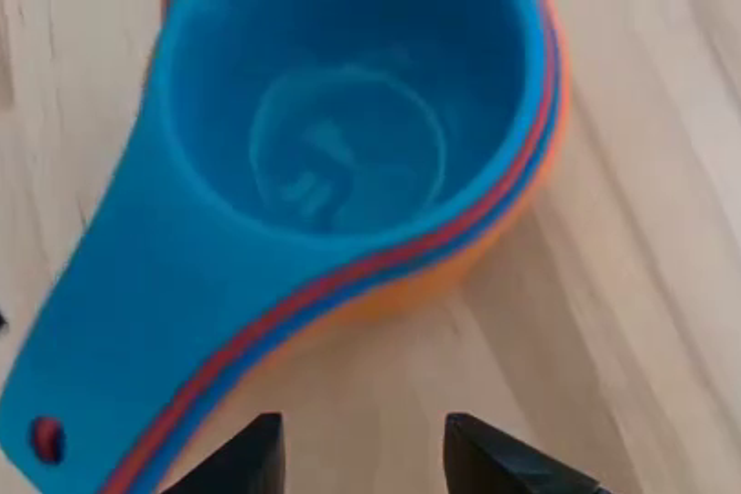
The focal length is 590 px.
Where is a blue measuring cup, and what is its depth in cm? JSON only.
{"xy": [343, 121], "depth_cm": 15.0}
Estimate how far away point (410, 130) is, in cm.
14.6
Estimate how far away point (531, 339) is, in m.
0.161
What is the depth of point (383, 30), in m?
0.137
